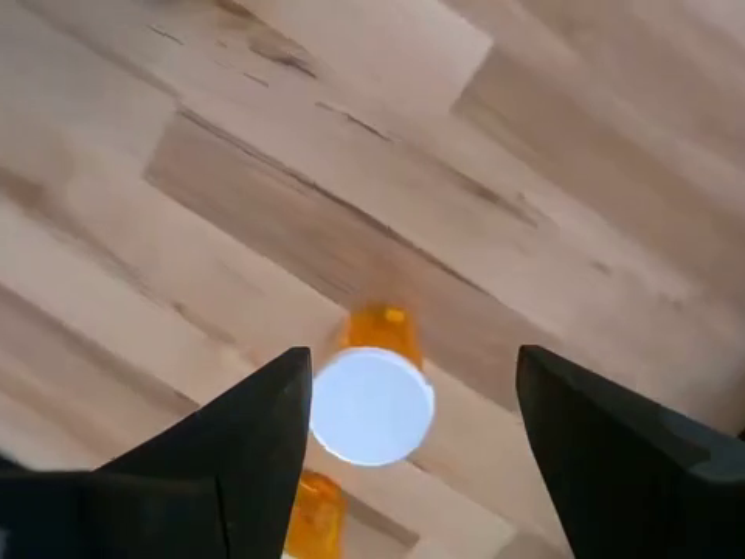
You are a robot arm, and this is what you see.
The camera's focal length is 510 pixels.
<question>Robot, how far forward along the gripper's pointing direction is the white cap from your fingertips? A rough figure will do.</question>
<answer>59 millimeters</answer>
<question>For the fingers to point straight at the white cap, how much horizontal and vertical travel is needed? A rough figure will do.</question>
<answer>Left by 12 millimeters / down by 44 millimeters</answer>
